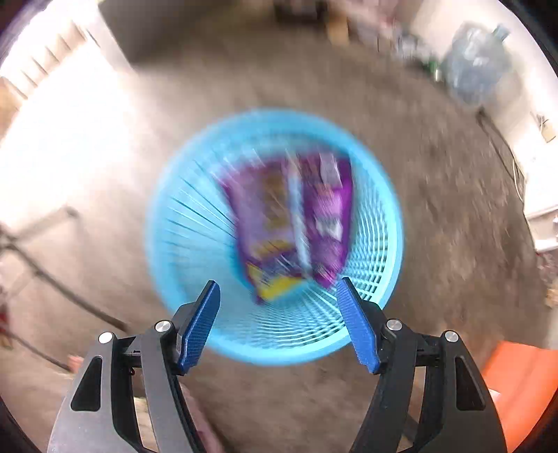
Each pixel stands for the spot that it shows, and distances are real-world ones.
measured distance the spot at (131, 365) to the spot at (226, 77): 37.8 centimeters
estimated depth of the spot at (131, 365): 6.2 centimeters
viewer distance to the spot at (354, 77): 29.3 centimeters
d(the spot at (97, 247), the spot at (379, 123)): 49.0 centimeters
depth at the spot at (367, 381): 25.0 centimeters
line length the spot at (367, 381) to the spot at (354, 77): 50.5 centimeters
